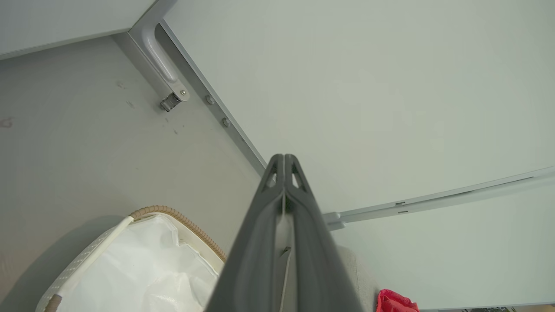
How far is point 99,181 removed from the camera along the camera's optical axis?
41.3 centimetres

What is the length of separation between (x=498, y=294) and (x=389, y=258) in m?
0.668

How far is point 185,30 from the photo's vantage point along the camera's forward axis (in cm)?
59.1

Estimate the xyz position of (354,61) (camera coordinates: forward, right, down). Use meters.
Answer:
(0.552, 0.201, -0.231)

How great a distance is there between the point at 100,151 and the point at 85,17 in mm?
252

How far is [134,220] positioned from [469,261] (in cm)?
133.0

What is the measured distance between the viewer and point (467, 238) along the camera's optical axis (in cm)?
84.5

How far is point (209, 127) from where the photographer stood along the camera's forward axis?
0.733 metres

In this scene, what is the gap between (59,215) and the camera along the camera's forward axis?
344 millimetres

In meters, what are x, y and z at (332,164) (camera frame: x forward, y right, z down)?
(0.765, 0.199, 0.055)

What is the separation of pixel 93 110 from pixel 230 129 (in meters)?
0.448

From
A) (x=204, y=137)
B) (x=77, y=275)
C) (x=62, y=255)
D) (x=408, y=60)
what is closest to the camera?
(x=77, y=275)

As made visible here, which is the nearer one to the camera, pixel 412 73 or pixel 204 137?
pixel 412 73

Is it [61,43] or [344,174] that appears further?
[344,174]

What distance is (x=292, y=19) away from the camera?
52.5 cm

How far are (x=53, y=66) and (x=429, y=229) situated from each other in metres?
1.284

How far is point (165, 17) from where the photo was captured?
0.581 metres

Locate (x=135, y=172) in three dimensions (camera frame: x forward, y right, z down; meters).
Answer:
(0.479, -0.326, 0.054)

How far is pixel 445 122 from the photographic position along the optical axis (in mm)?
594

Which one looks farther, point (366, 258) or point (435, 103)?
point (366, 258)

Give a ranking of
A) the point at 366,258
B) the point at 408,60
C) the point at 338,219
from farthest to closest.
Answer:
the point at 366,258 > the point at 338,219 > the point at 408,60

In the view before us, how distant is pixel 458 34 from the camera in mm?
463

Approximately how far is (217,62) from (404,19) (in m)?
0.497
